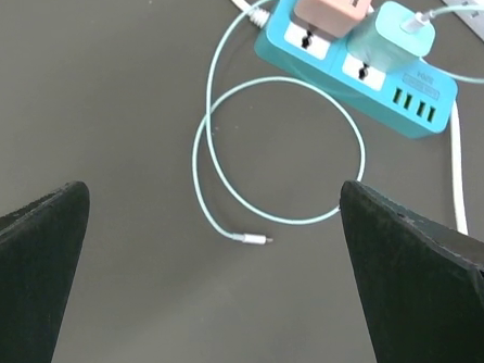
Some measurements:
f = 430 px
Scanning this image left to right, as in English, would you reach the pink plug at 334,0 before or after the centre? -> After.
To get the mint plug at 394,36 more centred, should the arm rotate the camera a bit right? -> Yes.
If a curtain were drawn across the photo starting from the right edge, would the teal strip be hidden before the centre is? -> Yes.
